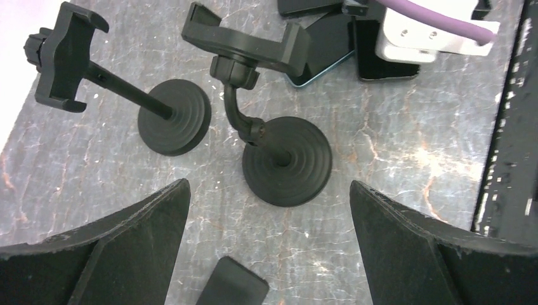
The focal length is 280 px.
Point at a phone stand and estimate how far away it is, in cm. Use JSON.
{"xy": [174, 114], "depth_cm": 37.9}
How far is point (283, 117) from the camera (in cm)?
35.1
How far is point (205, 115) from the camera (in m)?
0.377
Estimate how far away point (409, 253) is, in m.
0.085
